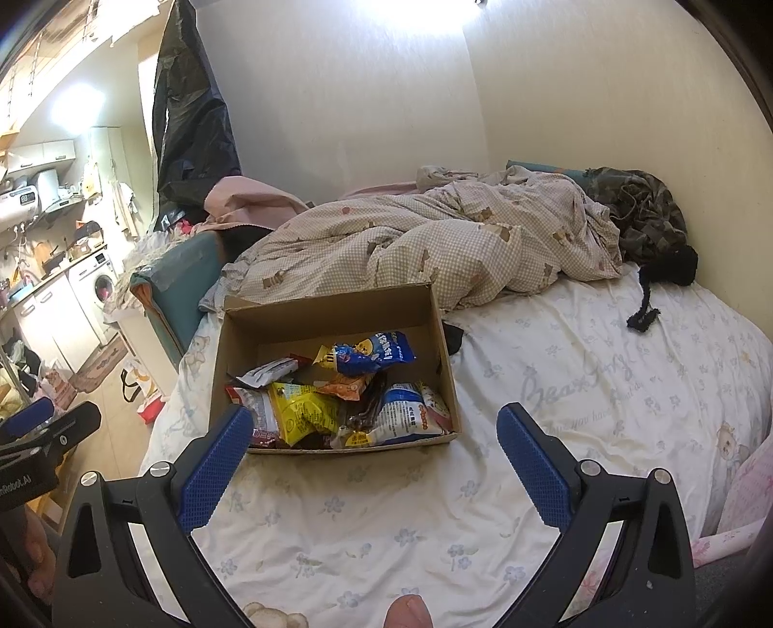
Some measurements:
The yellow snack bag @ [302, 410] and the blue packet @ [377, 351]: distance?
Answer: 11.1 cm
Figure out the length of the blue packet @ [377, 351].
Answer: 10.7 cm
Distance from the white bed sheet @ [326, 539] to the cardboard box @ [256, 334]?
Answer: 30.6 cm
How much distance separates the camera from the yellow snack bag @ [302, 410]?
Answer: 31.7 cm
the depth at the blue packet @ [377, 351]?
Answer: 35.1 cm
